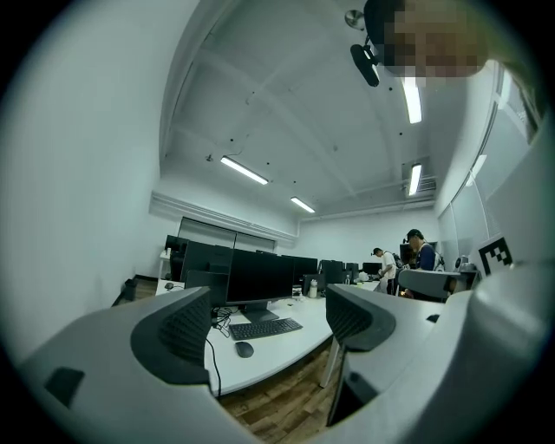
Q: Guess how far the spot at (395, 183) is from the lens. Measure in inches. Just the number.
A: 106.5
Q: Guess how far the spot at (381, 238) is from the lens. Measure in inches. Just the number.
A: 135.9
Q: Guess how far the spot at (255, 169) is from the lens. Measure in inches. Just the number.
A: 134.0
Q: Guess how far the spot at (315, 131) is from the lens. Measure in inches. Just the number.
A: 86.5
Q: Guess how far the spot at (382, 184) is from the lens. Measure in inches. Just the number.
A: 125.4
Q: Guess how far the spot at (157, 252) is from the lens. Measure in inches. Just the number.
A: 98.7
